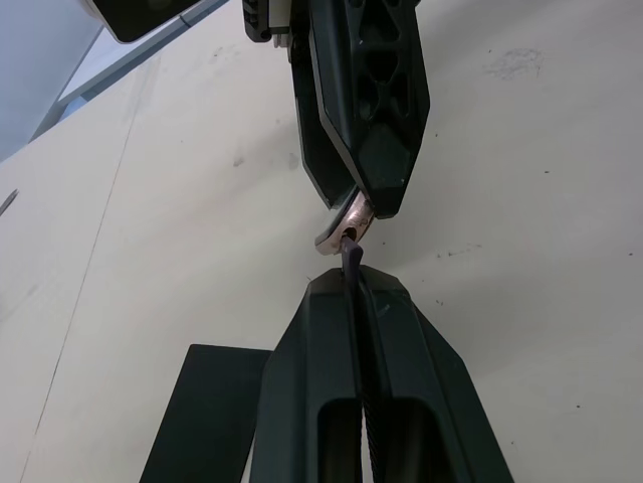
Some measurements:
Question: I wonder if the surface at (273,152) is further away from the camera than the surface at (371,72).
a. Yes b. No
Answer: a

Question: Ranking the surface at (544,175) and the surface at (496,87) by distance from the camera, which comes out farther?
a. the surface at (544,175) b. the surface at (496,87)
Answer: b

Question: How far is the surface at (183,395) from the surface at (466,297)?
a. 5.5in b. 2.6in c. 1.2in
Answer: a

